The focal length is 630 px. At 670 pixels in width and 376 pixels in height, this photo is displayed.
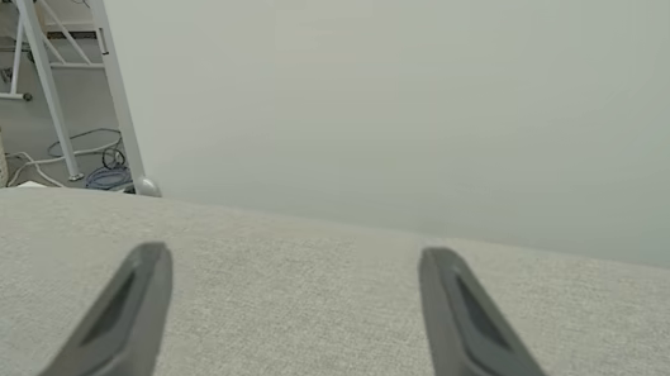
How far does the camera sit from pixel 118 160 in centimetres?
160.9

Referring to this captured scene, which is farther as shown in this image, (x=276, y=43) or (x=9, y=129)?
(x=9, y=129)

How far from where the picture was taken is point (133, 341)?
83 millimetres

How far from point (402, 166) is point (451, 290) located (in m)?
0.592

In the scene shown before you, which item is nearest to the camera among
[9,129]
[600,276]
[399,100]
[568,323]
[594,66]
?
[568,323]

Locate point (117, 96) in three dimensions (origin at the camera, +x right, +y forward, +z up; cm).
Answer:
(-29.8, 82.8, 12.4)

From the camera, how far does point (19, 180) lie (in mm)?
1564

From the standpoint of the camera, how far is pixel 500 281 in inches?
14.87

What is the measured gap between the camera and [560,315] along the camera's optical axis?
0.340 m

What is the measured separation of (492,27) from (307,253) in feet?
0.976

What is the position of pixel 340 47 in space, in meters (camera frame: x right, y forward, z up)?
(0.004, 0.655, 0.145)

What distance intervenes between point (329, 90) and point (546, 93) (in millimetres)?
219

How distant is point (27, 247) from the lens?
45.0 centimetres

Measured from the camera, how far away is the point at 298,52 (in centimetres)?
67.8

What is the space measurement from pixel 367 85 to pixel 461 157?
122 millimetres

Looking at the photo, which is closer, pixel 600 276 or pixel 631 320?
pixel 631 320

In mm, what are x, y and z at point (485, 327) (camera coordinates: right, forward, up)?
(22, 93, -21)

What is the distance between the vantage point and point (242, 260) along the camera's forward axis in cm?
41.1

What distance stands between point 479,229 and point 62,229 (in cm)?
42.1

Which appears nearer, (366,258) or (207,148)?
(366,258)

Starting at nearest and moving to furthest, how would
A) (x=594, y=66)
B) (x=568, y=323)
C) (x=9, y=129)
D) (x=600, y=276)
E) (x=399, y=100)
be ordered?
(x=568, y=323)
(x=600, y=276)
(x=594, y=66)
(x=399, y=100)
(x=9, y=129)

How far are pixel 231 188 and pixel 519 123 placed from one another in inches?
14.71

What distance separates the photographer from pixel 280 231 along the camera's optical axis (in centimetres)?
45.9
